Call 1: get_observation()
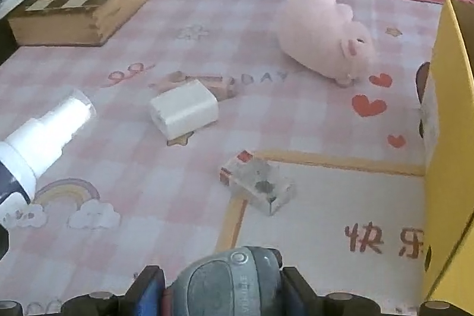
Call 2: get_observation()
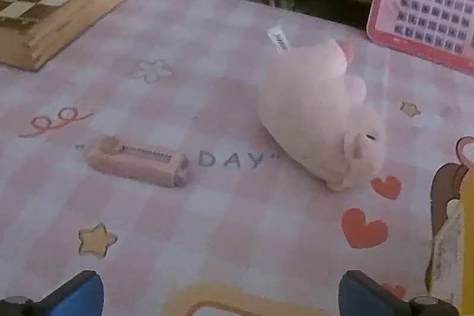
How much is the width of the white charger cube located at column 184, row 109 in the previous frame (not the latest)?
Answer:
0.057 meters
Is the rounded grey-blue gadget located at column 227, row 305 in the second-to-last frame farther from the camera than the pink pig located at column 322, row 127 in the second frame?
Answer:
No
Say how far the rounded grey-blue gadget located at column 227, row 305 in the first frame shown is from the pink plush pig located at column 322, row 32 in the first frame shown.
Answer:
0.343 meters
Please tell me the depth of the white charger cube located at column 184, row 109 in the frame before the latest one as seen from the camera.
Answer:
0.382 meters
